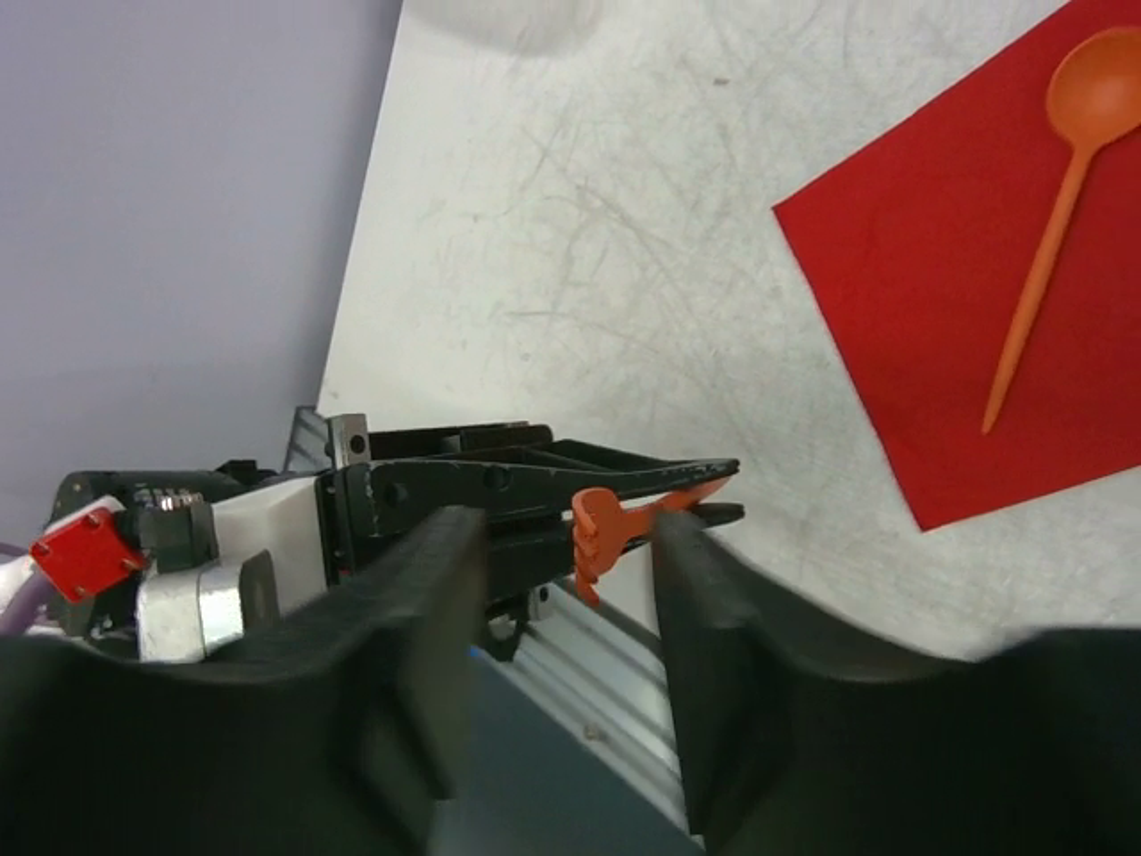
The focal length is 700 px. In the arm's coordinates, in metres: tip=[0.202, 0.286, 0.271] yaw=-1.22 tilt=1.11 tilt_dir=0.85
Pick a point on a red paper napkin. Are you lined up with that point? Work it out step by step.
Red paper napkin: at (913, 239)
Where the gripper would land if lowered straight down: (934, 480)
Offset right in the image ≈ -0.008 m
Offset up in the image ≈ 0.122 m
Image right, in the arm's axes = (cos(yaw), sin(yaw)) = (cos(-1.22), sin(-1.22)) = (0.344, -0.939)
Image up, in the arm's axes = (-sin(yaw), cos(yaw)) = (0.939, 0.344)
Move = offset right × image right + offset up × image up = -0.008 × (0.344, -0.939) + 0.122 × (0.939, 0.344) = (0.112, 0.049) m
Target = tip + move = (0.202, 0.286) + (0.112, 0.049) = (0.314, 0.335) m
Length of the move = √(0.112² + 0.049²) = 0.122 m
Lined up (within 0.02 m)? 0.122 ≥ 0.02, so no
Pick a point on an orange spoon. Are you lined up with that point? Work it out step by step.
Orange spoon: at (1095, 88)
Where the gripper would land if lowered straight down: (934, 480)
Offset right in the image ≈ 0.068 m
Offset up in the image ≈ 0.171 m
Image right, in the arm's axes = (cos(yaw), sin(yaw)) = (cos(-1.22), sin(-1.22)) = (0.344, -0.939)
Image up, in the arm's axes = (-sin(yaw), cos(yaw)) = (0.939, 0.344)
Move = offset right × image right + offset up × image up = 0.068 × (0.344, -0.939) + 0.171 × (0.939, 0.344) = (0.184, -0.005) m
Target = tip + move = (0.202, 0.286) + (0.184, -0.005) = (0.386, 0.281) m
Length of the move = √(0.184² + (-0.005)²) = 0.184 m
Lined up (within 0.02 m)? 0.184 ≥ 0.02, so no
